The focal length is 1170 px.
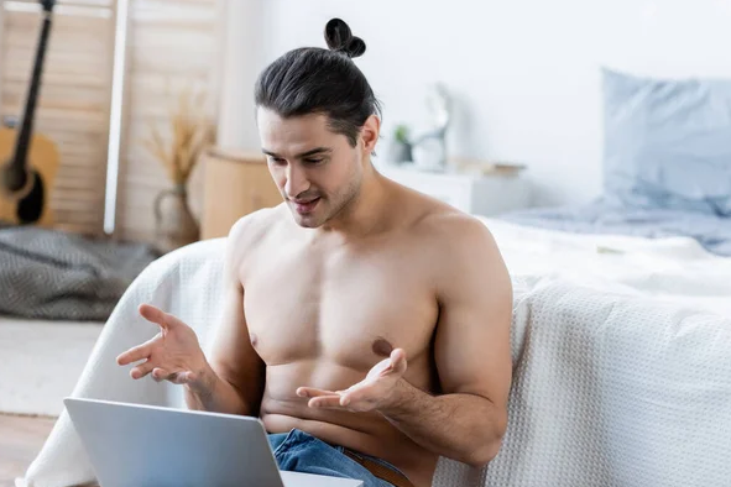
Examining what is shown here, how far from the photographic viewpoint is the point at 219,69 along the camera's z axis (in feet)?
15.8

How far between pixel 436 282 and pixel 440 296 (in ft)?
0.06

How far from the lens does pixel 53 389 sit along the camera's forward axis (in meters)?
3.07

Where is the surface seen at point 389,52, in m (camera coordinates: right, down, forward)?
(0.09, -0.72, 4.41)

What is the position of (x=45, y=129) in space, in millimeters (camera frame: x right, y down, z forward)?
(-1292, -461, 4726)

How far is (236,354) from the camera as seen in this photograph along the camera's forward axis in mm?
1757

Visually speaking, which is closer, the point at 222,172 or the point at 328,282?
the point at 328,282

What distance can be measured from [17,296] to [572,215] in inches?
73.3

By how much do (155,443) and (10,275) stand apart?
2.76 meters

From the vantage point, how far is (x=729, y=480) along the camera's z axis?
5.06 feet

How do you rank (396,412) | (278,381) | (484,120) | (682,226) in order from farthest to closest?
1. (484,120)
2. (682,226)
3. (278,381)
4. (396,412)

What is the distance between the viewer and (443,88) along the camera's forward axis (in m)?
4.17

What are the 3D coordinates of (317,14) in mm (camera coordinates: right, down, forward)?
(-190, -901, 4605)

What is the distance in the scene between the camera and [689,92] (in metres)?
3.46

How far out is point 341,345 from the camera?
63.0 inches

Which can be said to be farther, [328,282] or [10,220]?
[10,220]

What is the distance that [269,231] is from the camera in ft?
5.84

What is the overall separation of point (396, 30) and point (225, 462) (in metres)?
3.27

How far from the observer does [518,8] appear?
4.10 metres

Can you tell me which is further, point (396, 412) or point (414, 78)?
point (414, 78)

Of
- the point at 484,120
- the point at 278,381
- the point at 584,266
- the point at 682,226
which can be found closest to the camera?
the point at 278,381

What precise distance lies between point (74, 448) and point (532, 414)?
0.94 m

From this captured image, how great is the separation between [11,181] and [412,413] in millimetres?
3393
